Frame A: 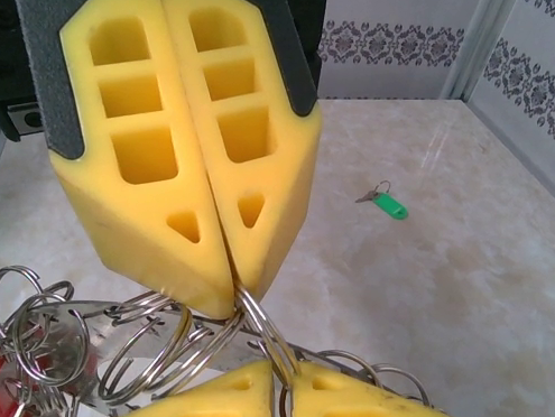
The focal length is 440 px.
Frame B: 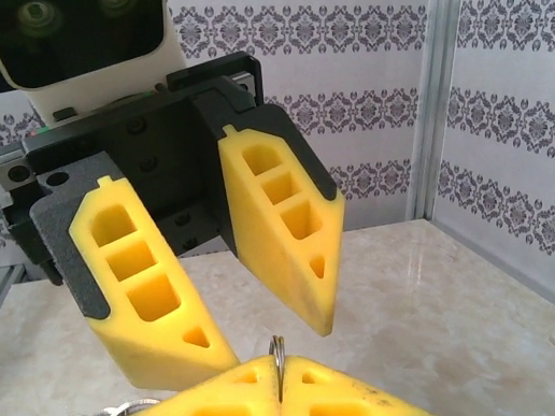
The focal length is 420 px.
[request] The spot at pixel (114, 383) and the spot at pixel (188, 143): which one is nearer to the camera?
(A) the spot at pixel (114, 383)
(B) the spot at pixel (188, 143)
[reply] (B) the spot at pixel (188, 143)
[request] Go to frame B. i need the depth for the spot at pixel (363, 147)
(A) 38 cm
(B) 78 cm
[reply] (B) 78 cm
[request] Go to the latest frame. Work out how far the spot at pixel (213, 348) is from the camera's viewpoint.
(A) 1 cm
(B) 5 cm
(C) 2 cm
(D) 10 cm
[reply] (D) 10 cm
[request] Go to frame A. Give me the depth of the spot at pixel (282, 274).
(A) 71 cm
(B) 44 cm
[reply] (B) 44 cm
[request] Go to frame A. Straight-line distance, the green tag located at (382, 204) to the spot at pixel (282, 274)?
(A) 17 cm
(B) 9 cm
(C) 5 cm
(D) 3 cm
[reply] (A) 17 cm
